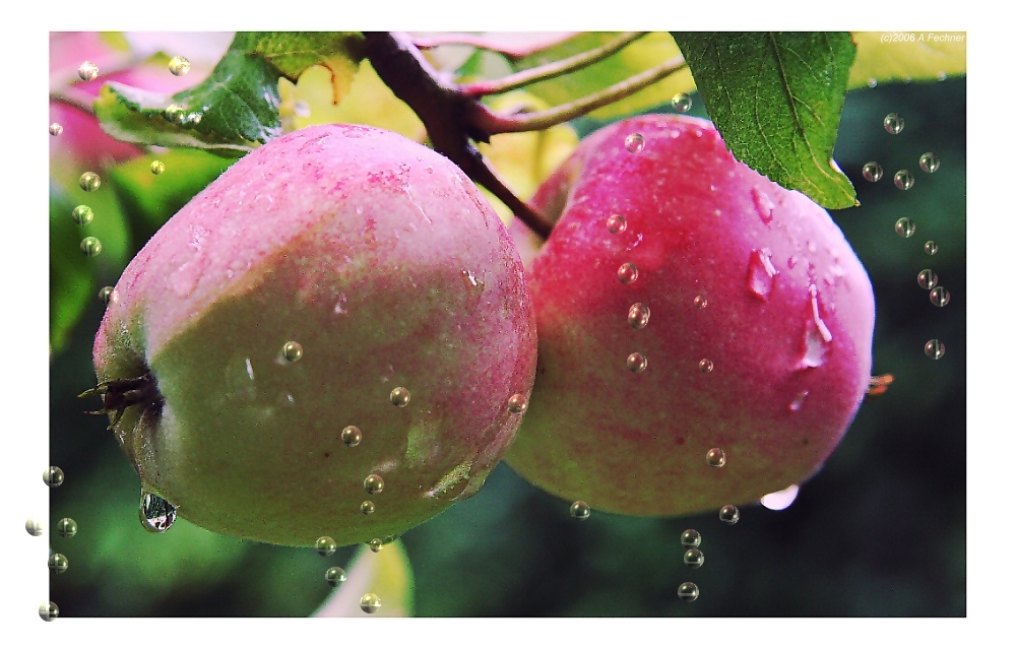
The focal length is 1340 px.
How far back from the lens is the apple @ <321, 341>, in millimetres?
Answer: Approximately 194 mm
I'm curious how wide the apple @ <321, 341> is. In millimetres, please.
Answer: Approximately 65 mm
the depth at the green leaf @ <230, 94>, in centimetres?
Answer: Approximately 22.9 cm
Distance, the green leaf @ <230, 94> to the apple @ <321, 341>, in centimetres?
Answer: Approximately 5.9 cm
